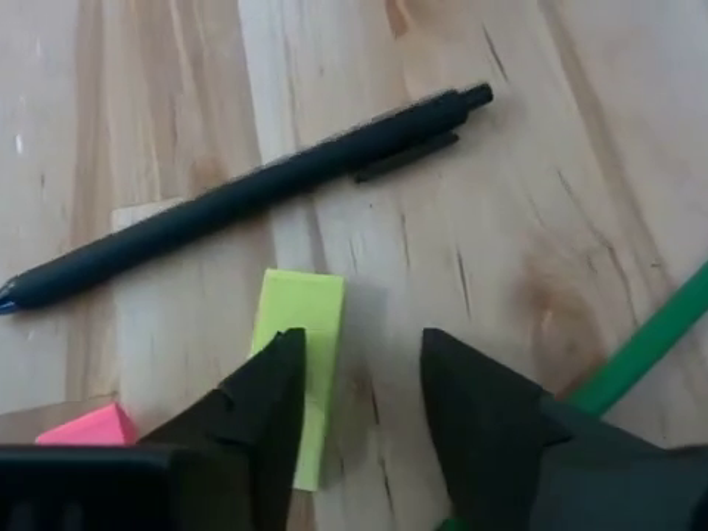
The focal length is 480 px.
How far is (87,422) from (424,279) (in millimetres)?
89

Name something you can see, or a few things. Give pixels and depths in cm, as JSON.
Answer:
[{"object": "pink eraser", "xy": [89, 429], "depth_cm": 10.8}, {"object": "black pen", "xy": [239, 192], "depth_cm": 12.2}, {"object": "green pencil", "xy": [698, 300], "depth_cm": 11.5}, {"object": "yellow-green eraser", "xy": [309, 303], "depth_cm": 11.2}]

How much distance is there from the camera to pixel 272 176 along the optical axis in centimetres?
12.3

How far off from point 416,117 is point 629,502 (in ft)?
0.332

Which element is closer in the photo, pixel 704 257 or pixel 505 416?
pixel 505 416

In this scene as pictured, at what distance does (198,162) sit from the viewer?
135 millimetres

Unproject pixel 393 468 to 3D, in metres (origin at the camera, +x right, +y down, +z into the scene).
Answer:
(0.009, 0.047, 0.111)

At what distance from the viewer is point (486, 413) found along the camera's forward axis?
0.073 metres

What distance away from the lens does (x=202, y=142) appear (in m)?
0.136

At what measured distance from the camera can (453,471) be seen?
0.285ft

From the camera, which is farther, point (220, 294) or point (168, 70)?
point (168, 70)

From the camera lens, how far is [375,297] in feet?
0.401

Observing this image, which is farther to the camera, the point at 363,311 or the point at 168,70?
the point at 168,70

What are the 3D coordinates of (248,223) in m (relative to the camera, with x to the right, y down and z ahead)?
(-0.029, -0.011, 0.129)

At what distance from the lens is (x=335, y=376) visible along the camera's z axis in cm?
11.7

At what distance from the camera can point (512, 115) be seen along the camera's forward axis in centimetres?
13.5

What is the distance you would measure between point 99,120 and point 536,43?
0.431 ft

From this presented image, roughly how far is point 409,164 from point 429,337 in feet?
0.172
